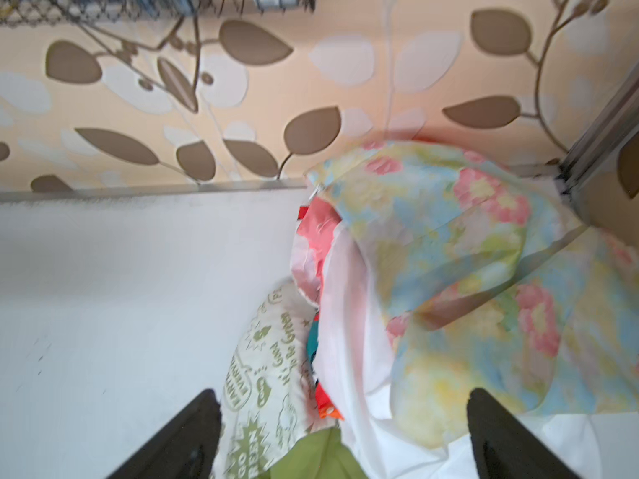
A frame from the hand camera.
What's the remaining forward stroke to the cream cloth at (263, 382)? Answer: 16.3 cm
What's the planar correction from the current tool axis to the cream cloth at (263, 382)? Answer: 8.6 cm to the left, 19.2 cm down
